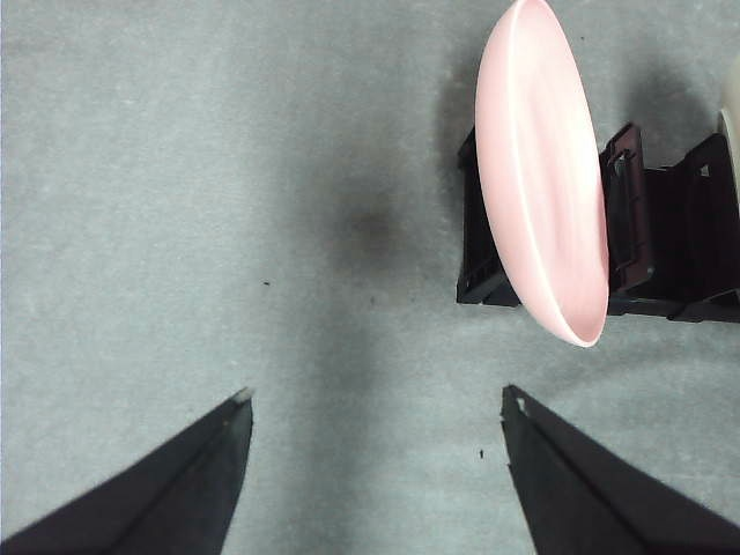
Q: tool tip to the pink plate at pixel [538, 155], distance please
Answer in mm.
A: about 286 mm
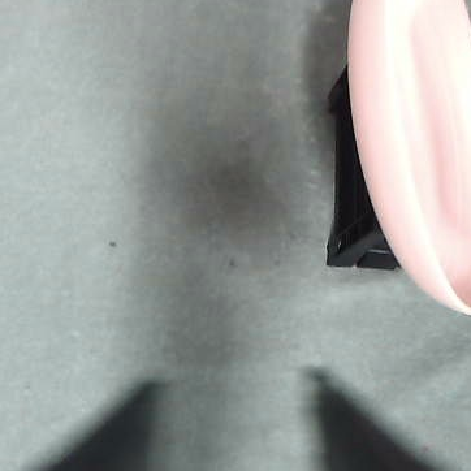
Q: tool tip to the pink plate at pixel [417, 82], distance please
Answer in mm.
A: about 289 mm
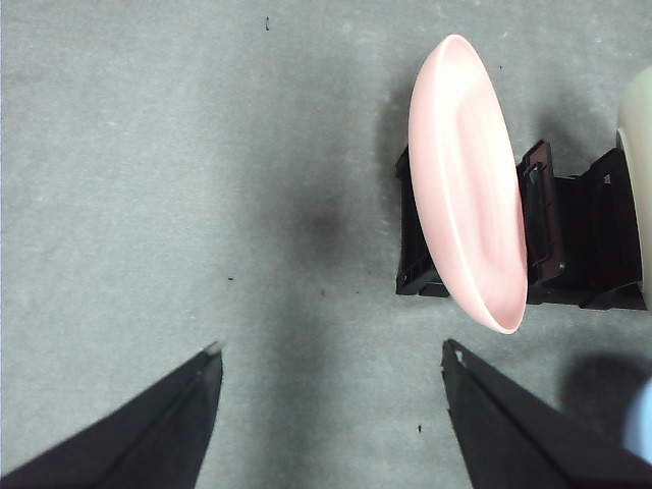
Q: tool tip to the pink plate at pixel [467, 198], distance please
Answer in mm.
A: about 278 mm
